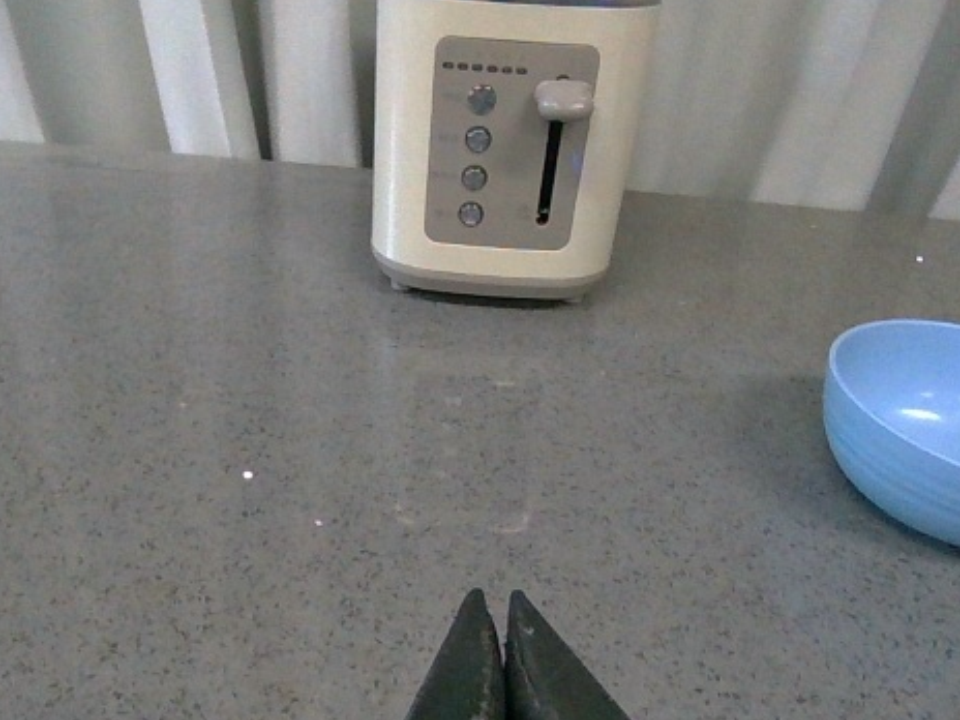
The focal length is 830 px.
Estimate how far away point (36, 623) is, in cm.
29.9
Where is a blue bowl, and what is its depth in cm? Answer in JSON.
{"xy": [948, 414], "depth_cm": 40.1}
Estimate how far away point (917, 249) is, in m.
0.651
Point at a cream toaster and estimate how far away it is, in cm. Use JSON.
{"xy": [512, 42], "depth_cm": 42.5}
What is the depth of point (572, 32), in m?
0.421
